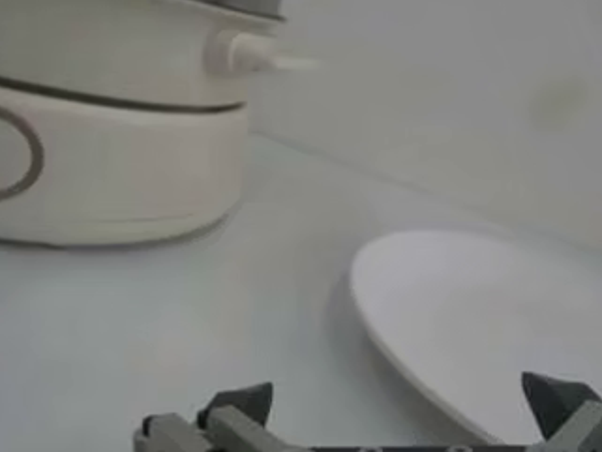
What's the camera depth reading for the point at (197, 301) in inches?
13.6

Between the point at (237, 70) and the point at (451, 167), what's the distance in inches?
15.1

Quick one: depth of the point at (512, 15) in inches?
25.0

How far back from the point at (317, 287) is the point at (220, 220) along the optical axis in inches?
2.6

